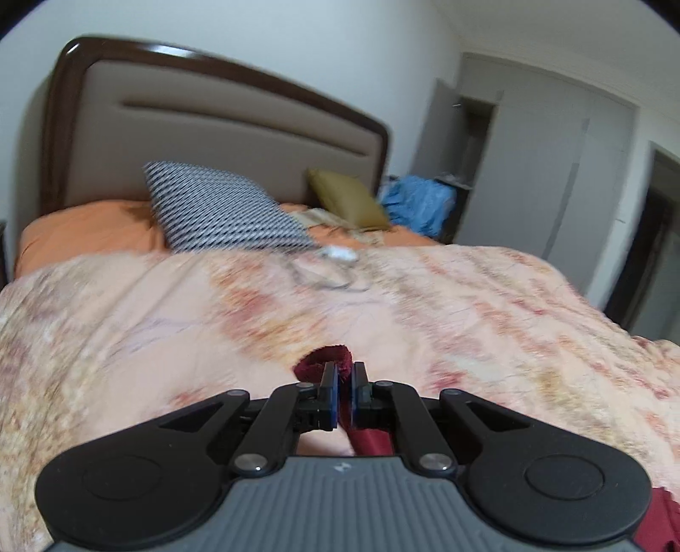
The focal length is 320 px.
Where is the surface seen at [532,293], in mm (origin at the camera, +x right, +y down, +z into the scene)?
(714, -3, 1045)

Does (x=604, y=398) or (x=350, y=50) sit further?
(x=350, y=50)

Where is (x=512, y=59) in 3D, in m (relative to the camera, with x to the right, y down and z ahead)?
(1.582, -2.202, 2.023)

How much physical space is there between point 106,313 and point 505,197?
2.82 meters

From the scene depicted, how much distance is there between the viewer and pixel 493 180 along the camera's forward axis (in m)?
2.42

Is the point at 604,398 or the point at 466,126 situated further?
the point at 466,126

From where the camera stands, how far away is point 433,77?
7.071 ft

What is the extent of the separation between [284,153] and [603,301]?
266.3 cm

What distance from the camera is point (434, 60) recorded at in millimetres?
2060

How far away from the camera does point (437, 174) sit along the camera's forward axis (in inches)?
112.99

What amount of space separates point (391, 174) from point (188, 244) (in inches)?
82.19

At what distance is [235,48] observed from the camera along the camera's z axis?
1.06m

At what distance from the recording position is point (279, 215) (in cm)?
79.0

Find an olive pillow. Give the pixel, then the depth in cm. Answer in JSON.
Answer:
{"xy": [349, 200], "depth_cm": 139.7}

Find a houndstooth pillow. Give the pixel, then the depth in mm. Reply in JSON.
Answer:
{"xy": [221, 212], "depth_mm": 705}

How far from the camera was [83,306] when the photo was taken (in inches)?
10.23

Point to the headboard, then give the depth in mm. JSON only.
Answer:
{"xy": [213, 119], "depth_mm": 970}

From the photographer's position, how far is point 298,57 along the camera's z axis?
1.30 metres

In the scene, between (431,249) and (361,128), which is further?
(361,128)

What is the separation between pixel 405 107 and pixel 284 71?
1.15 meters
